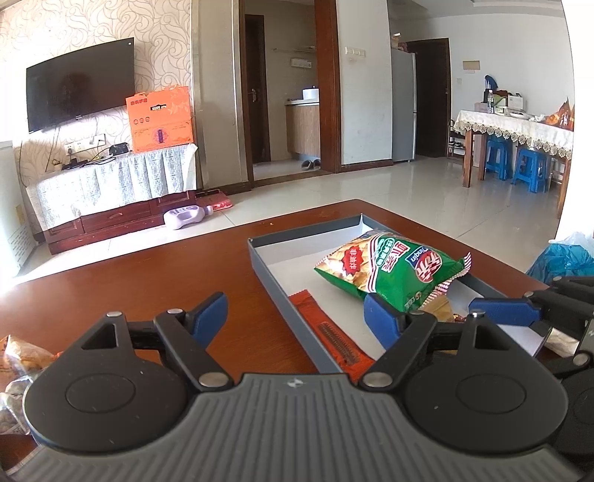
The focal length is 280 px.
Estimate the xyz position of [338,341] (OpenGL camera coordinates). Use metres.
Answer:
(0.037, -0.093, -0.222)

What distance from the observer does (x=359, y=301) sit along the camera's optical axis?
279 mm

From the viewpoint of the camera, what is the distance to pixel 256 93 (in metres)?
3.313

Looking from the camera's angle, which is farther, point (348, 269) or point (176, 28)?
point (176, 28)

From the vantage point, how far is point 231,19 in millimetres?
1739

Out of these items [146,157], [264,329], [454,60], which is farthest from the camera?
[454,60]

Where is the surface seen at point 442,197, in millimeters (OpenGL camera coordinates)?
(1233, 303, -2074)

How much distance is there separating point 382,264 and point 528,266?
141.4 centimetres

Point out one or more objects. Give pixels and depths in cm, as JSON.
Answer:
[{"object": "wooden table", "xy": [111, 282], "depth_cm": 32.5}]

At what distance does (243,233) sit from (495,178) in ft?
11.620

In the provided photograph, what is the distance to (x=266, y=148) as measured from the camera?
3683 millimetres

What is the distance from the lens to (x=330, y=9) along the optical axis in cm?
209.2

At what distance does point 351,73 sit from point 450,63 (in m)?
2.198

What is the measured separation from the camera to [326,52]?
2.373 meters

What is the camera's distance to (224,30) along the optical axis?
1.760 metres

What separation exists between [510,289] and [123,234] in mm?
2000

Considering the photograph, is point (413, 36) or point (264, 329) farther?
point (413, 36)

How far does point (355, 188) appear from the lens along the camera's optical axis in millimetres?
2312
